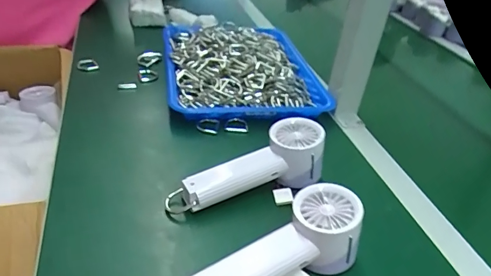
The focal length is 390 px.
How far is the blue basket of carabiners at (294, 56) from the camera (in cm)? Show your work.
Endpoints: (167, 99), (334, 99)
Physical span ≈ 29.0 cm
Span in the image = 334 - 167 = 167 px
Distance = focal length · physical span / span in the image = 390 · 29.0 / 167 = 67.7 cm
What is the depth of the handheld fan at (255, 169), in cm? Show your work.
Endpoints: (168, 194), (323, 158)
Physical span ≈ 18.3 cm
Span in the image = √((323 - 168)² + (194 - 158)²) = 159 px
Distance = focal length · physical span / span in the image = 390 · 18.3 / 159 = 44.9 cm
